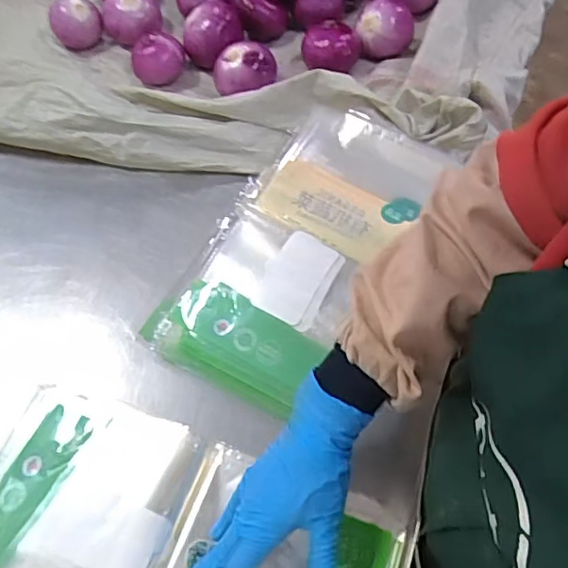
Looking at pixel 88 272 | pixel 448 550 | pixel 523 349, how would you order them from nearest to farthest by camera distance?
1. pixel 523 349
2. pixel 448 550
3. pixel 88 272

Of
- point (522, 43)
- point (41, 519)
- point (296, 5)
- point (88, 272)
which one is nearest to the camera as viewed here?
point (41, 519)

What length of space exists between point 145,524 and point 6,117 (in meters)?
0.51

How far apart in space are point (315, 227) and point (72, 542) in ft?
1.29

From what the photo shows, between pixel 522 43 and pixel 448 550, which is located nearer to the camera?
pixel 448 550

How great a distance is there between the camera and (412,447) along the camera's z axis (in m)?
0.57

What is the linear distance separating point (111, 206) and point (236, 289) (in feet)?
0.68

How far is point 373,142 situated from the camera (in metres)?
0.67

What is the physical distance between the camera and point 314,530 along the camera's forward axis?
43.1 centimetres

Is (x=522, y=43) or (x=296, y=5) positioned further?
(x=296, y=5)

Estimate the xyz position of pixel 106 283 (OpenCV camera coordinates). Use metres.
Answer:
(-0.201, -0.002, 0.623)

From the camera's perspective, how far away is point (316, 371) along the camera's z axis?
0.46 metres

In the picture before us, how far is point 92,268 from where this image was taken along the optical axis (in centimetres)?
63.3

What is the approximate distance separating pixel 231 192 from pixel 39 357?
0.29 metres

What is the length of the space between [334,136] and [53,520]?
1.684 ft

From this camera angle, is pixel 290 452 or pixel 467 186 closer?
pixel 467 186

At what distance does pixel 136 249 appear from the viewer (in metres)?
0.65

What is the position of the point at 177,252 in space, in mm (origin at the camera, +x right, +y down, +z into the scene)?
(-126, -38, 646)

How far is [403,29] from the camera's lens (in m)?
0.74

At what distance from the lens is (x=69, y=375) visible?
1.867ft

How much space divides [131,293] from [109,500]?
215 millimetres

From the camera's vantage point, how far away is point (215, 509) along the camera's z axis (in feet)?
1.67

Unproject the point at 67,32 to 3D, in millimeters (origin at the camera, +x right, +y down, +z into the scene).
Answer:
(-316, -368, 781)
